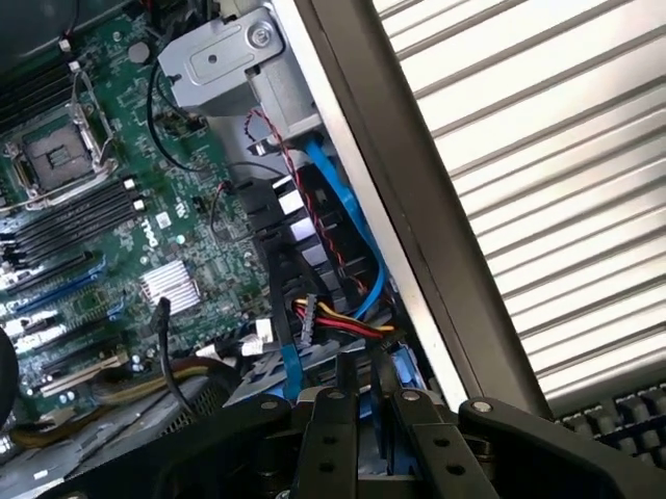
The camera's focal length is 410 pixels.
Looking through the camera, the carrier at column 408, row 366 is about 22.8 cm away.
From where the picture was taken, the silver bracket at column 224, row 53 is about 27.9 cm away.
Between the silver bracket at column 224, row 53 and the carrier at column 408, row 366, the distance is 23.8 cm.
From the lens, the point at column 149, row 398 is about 34.9 cm away.
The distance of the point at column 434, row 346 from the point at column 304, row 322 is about 7.0 cm.
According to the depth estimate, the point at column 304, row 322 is 19.4 cm from the camera.
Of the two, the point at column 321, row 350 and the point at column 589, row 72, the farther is the point at column 589, row 72.
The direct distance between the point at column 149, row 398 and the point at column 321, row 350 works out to 18.0 cm.
